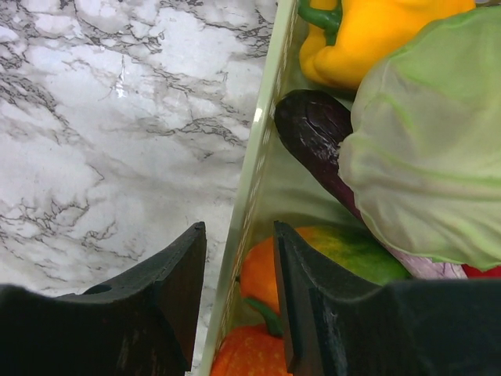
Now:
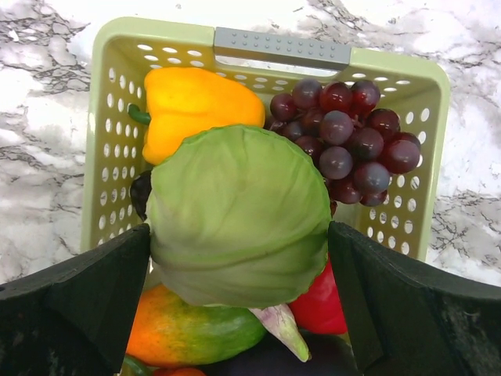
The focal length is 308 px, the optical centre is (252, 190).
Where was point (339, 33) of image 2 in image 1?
out of view
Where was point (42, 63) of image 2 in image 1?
[247, 19]
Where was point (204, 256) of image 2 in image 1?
out of view
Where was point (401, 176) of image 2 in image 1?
out of view
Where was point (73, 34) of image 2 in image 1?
out of view
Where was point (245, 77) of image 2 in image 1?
out of view
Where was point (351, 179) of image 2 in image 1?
out of view
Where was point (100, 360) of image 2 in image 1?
on the gripper
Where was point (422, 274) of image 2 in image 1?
on the gripper
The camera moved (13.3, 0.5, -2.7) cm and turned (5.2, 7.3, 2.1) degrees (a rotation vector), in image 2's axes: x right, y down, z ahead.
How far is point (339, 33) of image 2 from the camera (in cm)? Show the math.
In image 1: out of view, so can't triangulate
Depth by eye ≈ 25.7 cm
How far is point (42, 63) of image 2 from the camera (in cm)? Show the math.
In image 1: (247, 19)
Lens distortion: small
With the camera's turn undone = (247, 19) rotated by (-5.2, -7.3, -2.1) degrees = (203, 53)
Disparity in x = 203 - 42 = 161 px
Pixels from centre = 203 - 252 = -49 px
Depth = (focal length · move right - pixels from centre · move ahead) / disparity = (308 · 13.3 - (-49) · (-2.7)) / 161 = (4096.4 - 132.3) / 161 = 3964.1 / 161 = 24.6 cm
